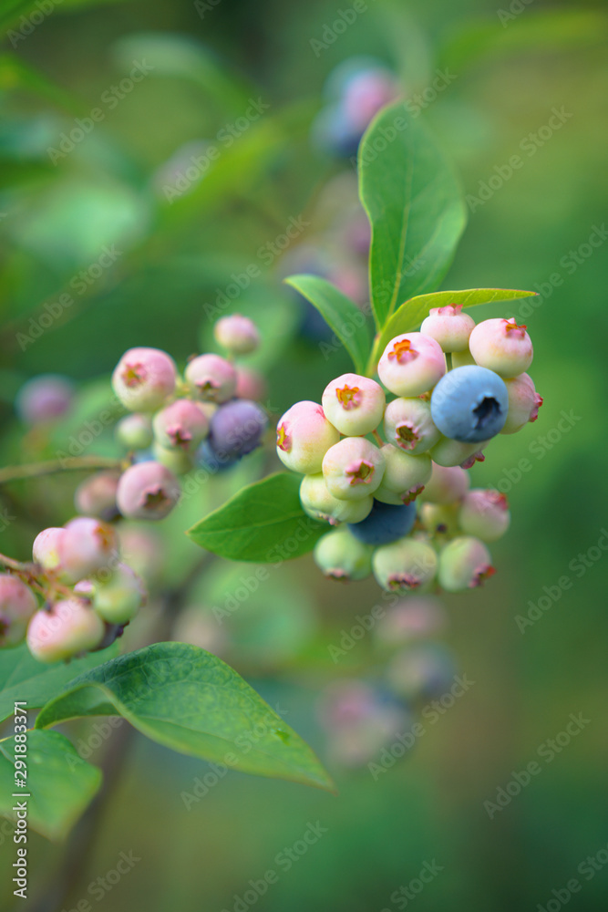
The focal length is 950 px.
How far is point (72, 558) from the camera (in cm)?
16.2
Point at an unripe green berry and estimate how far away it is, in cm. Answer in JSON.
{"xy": [329, 503], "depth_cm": 16.7}
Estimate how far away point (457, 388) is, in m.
0.155
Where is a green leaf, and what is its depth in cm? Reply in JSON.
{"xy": [191, 711], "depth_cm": 15.0}
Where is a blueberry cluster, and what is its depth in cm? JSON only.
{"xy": [414, 455], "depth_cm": 16.4}
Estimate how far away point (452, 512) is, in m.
0.192
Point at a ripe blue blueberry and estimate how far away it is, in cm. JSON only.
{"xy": [469, 404], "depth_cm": 15.4}
